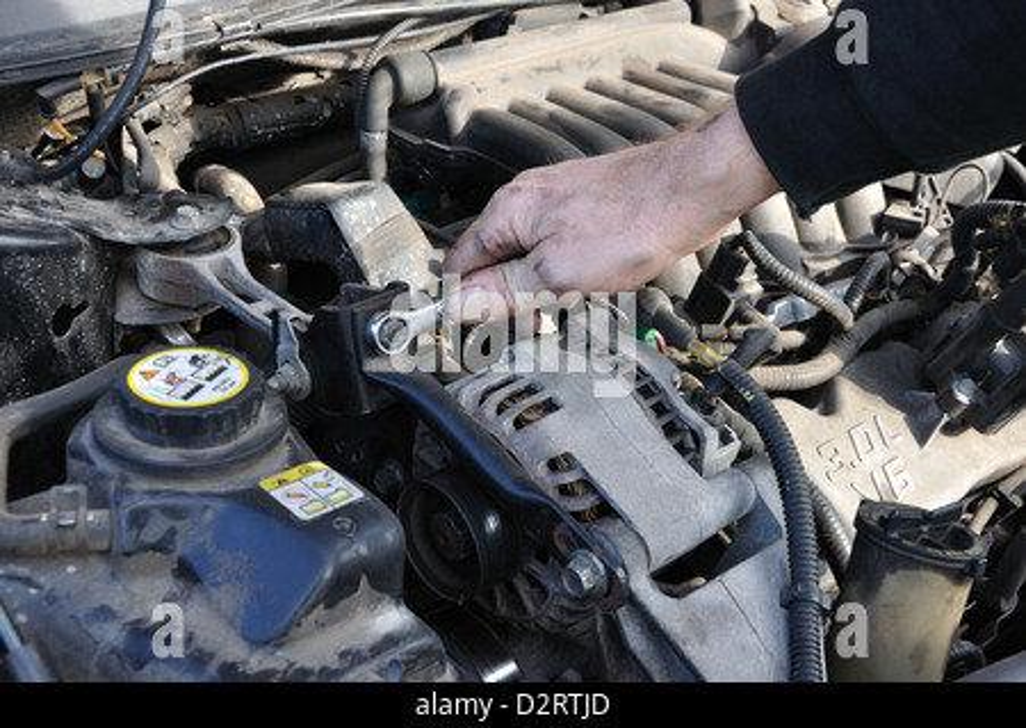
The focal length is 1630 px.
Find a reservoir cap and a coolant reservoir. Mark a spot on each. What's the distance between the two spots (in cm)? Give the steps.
Reservoir cap: at (190, 398), depth ~ 82.8 cm
Coolant reservoir: at (242, 516), depth ~ 80.5 cm
Offset across the image ~ 6.6 cm
Depth offset = 82.8 - 80.5 = 2.3 cm
Total distance = sqrt(offset across the image**2 + depth offset**2) = sqrt(6.6**2 + 2.3**2) = 7.0 cm
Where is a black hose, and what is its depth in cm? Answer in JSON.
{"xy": [794, 526], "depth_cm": 92.5}
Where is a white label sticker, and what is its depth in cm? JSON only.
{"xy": [188, 377], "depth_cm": 84.7}
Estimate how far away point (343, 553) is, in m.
0.792
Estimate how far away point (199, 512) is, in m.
0.808
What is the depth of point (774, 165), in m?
0.995
